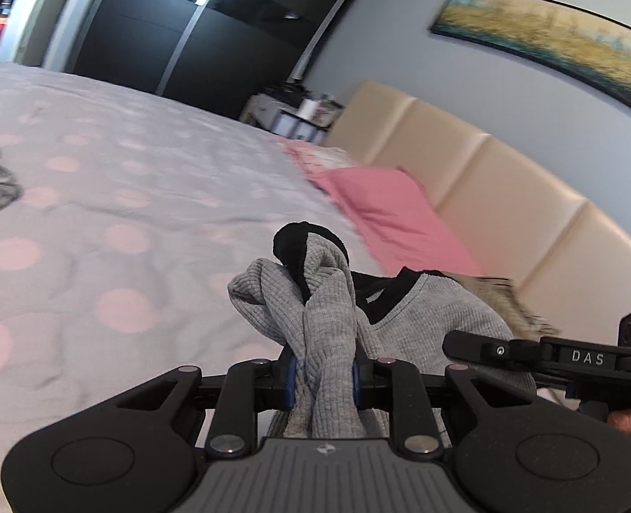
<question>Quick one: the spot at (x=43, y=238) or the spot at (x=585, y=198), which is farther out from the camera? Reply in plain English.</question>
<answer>The spot at (x=585, y=198) is the farther one.</answer>
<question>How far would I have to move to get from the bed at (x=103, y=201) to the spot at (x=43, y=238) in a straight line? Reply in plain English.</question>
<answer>Just about 15.5 cm.</answer>
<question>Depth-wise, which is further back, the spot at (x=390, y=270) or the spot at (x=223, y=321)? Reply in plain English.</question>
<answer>The spot at (x=390, y=270) is deeper.</answer>
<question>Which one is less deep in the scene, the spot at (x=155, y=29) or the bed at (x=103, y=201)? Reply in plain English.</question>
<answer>The bed at (x=103, y=201) is closer.</answer>
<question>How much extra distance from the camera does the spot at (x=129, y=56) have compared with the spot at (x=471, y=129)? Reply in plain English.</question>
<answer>Close to 55.4 cm.</answer>
